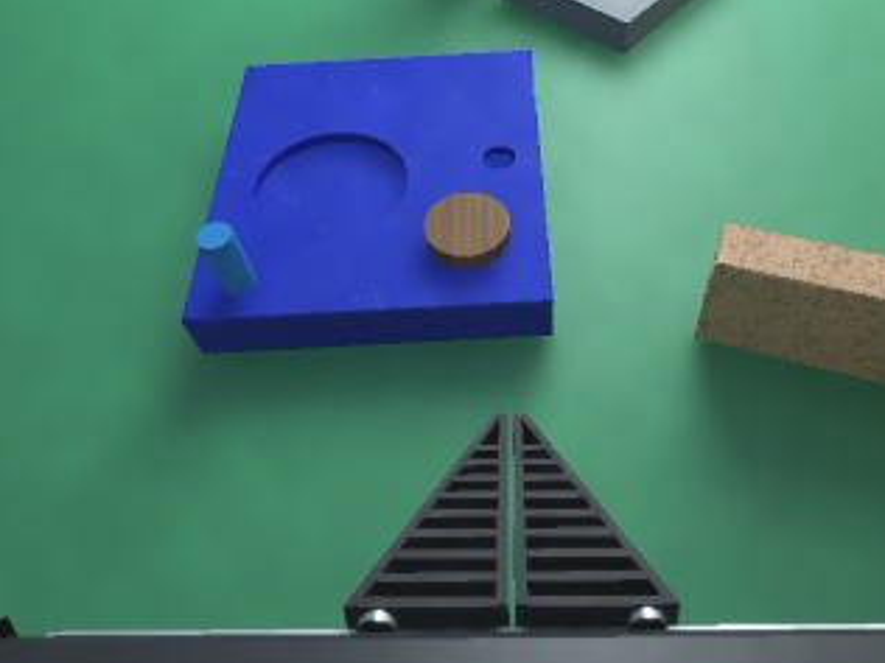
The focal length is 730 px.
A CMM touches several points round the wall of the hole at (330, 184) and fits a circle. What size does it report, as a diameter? 0.054 m
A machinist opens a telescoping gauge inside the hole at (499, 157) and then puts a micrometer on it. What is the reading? 0.012 m
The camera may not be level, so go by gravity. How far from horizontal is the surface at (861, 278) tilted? 1°
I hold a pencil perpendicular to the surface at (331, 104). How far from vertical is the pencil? 0°
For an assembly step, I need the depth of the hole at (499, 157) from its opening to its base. 0.003 m
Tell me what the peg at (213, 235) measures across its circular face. 0.011 m
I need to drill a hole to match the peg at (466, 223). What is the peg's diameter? 0.027 m
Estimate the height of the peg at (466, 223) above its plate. 0.006 m
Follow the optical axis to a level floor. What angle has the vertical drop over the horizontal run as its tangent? 55°
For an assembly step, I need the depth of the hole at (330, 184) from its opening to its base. 0.004 m
